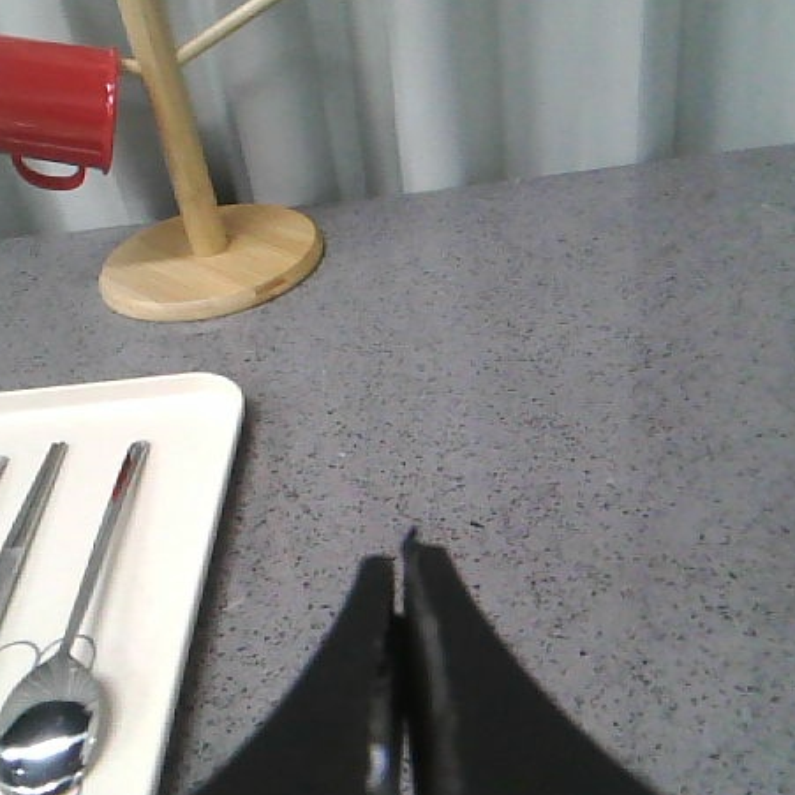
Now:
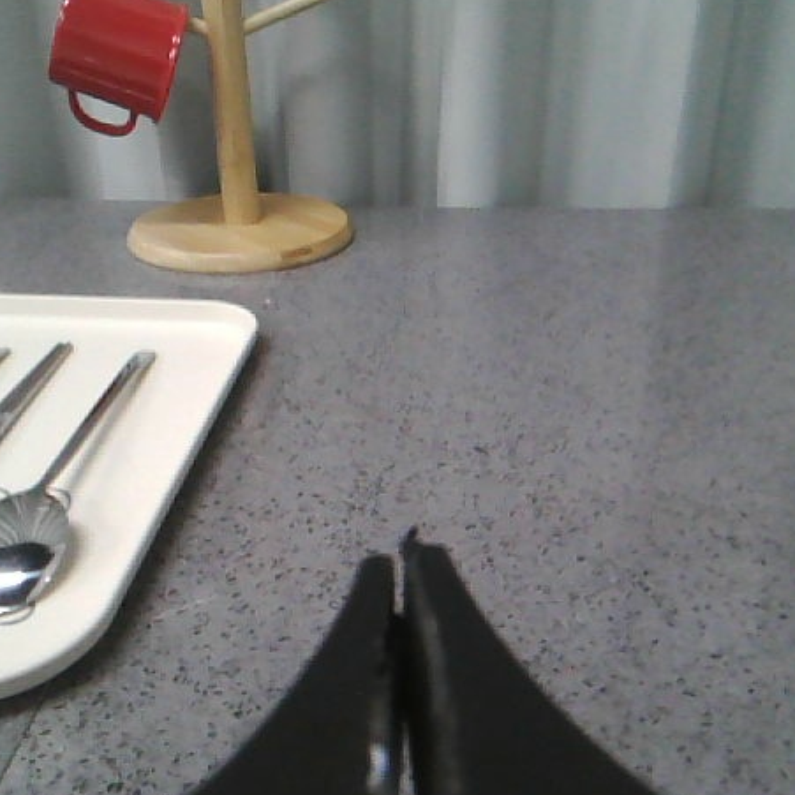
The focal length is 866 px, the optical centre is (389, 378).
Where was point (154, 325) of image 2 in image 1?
[142, 406]
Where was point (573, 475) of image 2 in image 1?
[568, 546]
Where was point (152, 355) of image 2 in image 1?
[146, 448]
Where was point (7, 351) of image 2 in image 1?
[6, 460]
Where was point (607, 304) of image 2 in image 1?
[585, 309]
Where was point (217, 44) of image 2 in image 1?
[154, 83]
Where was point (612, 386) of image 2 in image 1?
[597, 423]
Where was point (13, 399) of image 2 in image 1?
[20, 529]
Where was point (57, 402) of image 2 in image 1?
[63, 520]
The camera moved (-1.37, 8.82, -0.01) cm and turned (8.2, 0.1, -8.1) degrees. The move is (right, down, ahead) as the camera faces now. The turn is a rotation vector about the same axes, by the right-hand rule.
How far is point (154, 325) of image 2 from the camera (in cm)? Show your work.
Match in image 1: (142, 406)
Lens distortion: small
With the camera's turn undone = (142, 406) rotated by (-8.2, -0.1, 8.1) degrees = (127, 495)
Disparity in y = 495 - 325 = 170 px
Pixels from centre = 495 - 378 = 117 px
Depth = (focal length * move down - pixels from centre * move ahead) / disparity = (866 * 8.82 - 117 * (-0.01)) / 170 = (7638.12 - (-1.17)) / 170 = 7639.29 / 170 = 44.9 cm
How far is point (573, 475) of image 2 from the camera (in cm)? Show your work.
Match in image 1: (568, 546)
Lens distortion: small
With the camera's turn undone = (568, 546) rotated by (-8.2, -0.1, 8.1) degrees = (538, 704)
Disparity in y = 704 - 475 = 229 px
Pixels from centre = 704 - 378 = 326 px
Depth = (focal length * move down - pixels from centre * move ahead) / disparity = (866 * 8.82 - 326 * (-0.01)) / 229 = (7638.12 - (-3.26)) / 229 = 7641.38 / 229 = 33.4 cm
